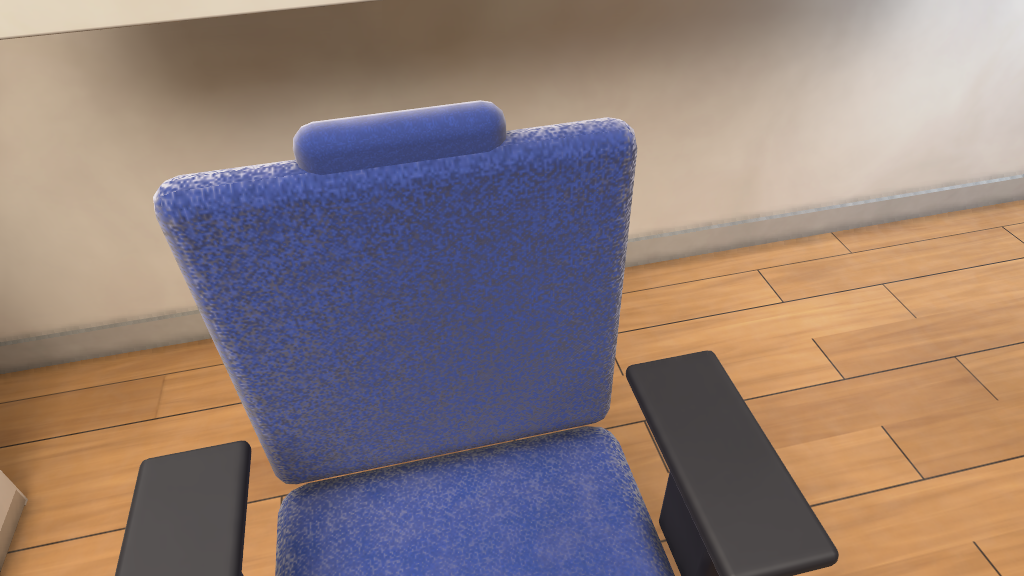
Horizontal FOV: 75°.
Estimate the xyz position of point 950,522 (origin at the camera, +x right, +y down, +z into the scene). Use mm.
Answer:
(858, 459, 1309)

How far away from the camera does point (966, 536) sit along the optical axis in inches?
50.65

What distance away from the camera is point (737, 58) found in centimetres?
158.6

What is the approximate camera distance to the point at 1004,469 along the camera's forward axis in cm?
139.4

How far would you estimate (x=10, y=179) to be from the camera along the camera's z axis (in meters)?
1.391

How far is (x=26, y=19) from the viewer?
36.08 inches

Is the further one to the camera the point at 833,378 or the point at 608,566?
the point at 833,378

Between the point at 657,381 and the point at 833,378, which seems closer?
the point at 657,381

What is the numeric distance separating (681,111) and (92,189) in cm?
135.6

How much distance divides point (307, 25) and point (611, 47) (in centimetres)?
65.2

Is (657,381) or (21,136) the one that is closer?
(657,381)

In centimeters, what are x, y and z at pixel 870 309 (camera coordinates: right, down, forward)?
(94.6, 5.7, 176.4)

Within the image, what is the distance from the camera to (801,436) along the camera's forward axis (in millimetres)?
1470

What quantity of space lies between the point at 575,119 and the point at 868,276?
0.958 metres

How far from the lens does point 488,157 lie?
22.45 inches

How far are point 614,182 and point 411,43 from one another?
938 millimetres

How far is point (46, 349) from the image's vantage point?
1663 millimetres

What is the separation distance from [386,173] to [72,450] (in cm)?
136.9

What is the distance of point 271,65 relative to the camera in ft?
4.461

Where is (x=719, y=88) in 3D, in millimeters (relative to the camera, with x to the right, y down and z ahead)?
(505, -486, 1628)

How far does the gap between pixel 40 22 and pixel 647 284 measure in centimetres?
144.0

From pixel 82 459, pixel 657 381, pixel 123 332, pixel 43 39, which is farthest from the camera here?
pixel 123 332

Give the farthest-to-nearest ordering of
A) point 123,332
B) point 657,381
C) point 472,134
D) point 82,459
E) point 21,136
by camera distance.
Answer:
1. point 123,332
2. point 82,459
3. point 21,136
4. point 657,381
5. point 472,134
